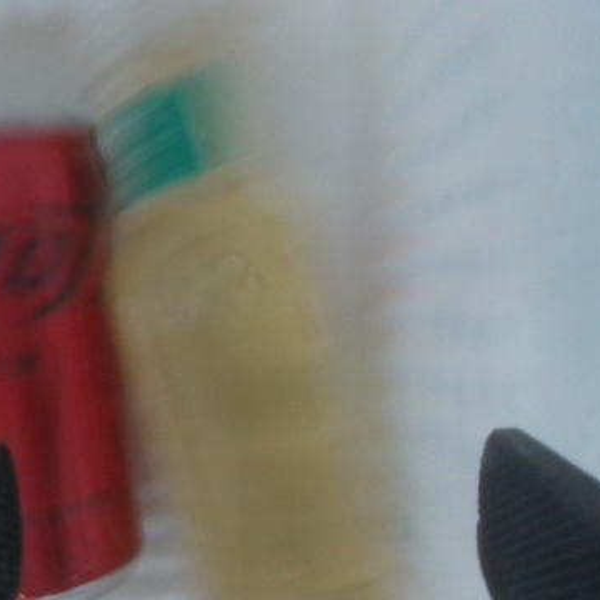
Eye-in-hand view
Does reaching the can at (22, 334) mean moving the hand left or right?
Left
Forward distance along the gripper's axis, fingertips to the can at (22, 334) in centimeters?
10.6 cm
